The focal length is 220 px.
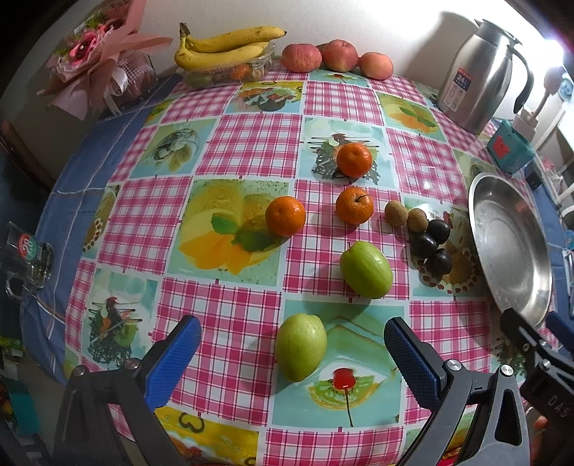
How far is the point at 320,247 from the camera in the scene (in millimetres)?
206

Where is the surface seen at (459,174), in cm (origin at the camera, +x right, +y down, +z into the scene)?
(25.0, -11.5, 24.1)

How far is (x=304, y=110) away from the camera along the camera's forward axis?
0.277 metres

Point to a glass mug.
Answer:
[25, 255]

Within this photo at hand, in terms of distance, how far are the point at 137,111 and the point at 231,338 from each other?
1.602 feet

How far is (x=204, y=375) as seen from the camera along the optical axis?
0.529ft

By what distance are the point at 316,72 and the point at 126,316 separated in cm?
51.0

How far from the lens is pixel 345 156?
211mm

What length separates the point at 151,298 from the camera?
0.189 meters

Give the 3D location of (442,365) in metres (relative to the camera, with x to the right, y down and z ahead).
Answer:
(0.059, 0.044, 0.063)

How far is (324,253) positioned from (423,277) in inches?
4.19

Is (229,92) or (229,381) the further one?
(229,92)

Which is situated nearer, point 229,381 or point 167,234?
point 229,381

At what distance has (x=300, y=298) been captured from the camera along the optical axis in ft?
0.621

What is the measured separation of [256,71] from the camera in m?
0.298

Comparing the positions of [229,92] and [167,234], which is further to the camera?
[229,92]

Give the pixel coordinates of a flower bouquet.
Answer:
(93, 57)

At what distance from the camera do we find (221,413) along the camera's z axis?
0.484ft

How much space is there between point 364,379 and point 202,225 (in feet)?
0.705

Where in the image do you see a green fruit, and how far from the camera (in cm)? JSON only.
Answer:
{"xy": [300, 347], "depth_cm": 14.4}
